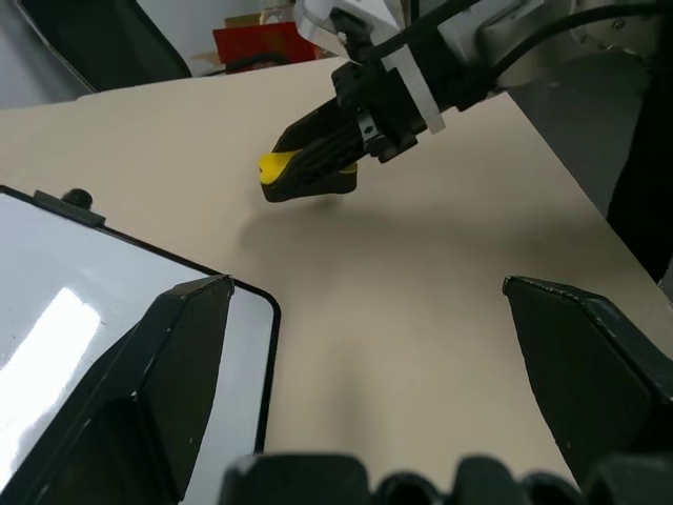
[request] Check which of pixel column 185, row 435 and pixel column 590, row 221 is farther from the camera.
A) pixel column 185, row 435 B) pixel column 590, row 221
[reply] B
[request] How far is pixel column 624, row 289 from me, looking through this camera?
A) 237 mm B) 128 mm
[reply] A
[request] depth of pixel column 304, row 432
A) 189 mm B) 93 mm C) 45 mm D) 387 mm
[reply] A
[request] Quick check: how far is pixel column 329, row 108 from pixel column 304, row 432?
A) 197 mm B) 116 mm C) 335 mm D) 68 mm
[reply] A
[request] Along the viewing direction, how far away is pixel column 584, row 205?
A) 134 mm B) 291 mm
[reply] B
